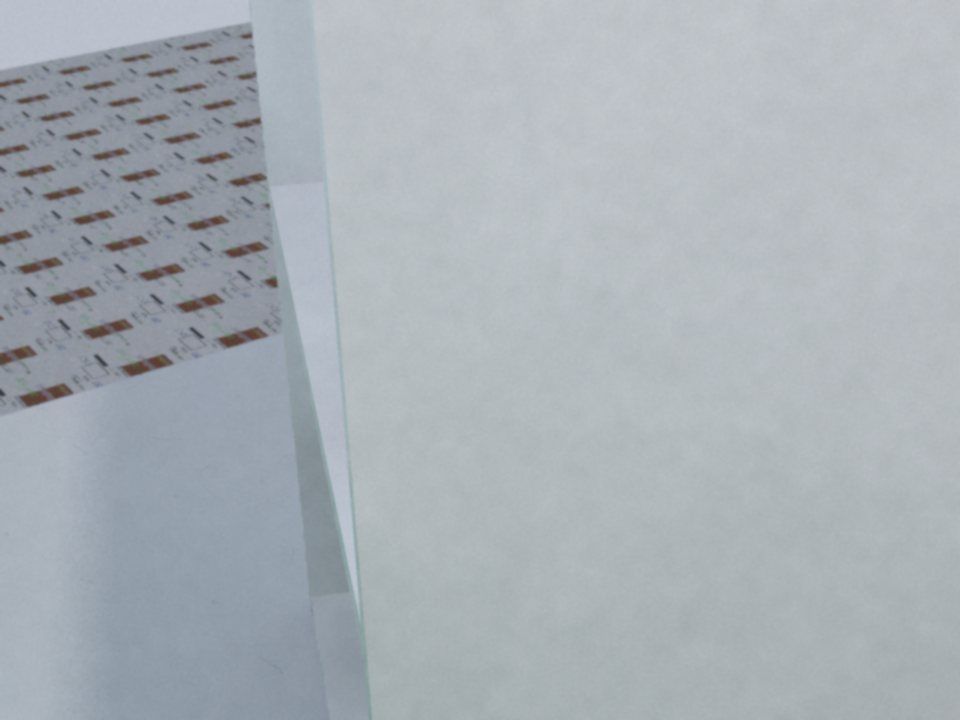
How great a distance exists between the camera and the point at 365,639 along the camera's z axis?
0.534 metres

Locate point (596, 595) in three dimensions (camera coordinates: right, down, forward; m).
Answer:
(0.039, 0.079, 0.543)

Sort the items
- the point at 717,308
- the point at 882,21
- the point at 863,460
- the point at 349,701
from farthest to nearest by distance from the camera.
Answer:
the point at 349,701
the point at 863,460
the point at 717,308
the point at 882,21

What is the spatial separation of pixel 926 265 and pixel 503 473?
5.89 inches

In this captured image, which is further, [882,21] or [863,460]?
[863,460]

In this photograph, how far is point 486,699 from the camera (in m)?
0.553

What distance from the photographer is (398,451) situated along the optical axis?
0.504 m

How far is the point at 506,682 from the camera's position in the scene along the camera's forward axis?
0.552 m

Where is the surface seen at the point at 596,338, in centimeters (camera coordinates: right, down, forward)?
(3.6, -0.7, 49.9)

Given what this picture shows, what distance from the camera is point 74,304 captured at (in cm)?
335.2

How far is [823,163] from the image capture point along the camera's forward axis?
19.18 inches

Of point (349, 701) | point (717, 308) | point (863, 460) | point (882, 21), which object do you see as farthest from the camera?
point (349, 701)

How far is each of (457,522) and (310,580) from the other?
0.573m

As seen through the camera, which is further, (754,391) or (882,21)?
(754,391)

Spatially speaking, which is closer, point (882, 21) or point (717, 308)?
point (882, 21)

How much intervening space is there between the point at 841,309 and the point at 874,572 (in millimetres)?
105

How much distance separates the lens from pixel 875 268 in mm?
507

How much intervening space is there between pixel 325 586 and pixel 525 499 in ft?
1.904

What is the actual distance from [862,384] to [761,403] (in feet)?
0.113

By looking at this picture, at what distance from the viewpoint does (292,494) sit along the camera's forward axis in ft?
4.032

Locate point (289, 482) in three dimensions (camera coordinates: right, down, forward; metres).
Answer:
(-0.147, 0.095, 1.245)

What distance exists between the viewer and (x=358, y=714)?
3.180ft

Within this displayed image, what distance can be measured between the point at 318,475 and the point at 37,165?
3312 mm
